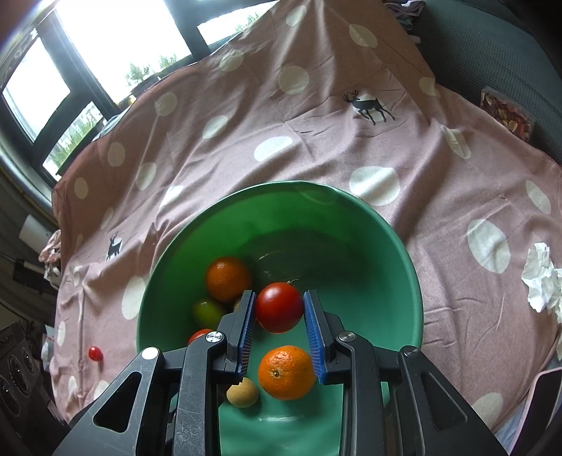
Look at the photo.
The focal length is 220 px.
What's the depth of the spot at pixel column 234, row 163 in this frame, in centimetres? 35.3 centimetres
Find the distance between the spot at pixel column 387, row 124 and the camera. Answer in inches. 11.8 inches
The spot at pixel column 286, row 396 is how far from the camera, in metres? 0.125 metres
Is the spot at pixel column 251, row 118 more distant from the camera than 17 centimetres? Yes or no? yes
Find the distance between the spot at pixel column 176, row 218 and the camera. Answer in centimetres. 28.3 centimetres
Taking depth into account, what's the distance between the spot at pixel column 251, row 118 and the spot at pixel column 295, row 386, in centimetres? 46.0 centimetres
